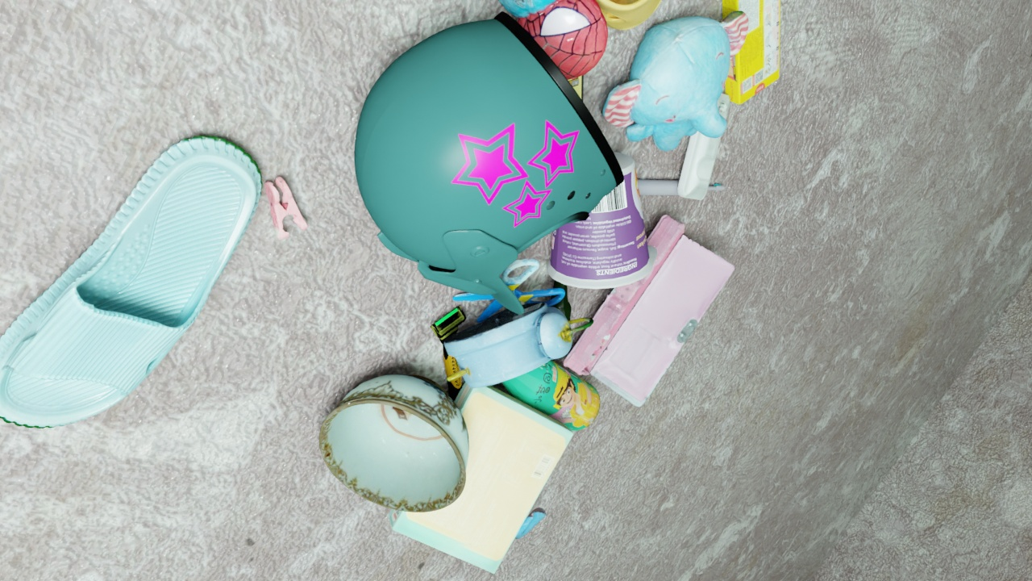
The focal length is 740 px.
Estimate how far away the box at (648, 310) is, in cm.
95.3
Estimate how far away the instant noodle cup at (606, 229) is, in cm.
82.2
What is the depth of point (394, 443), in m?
0.740
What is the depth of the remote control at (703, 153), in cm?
92.5
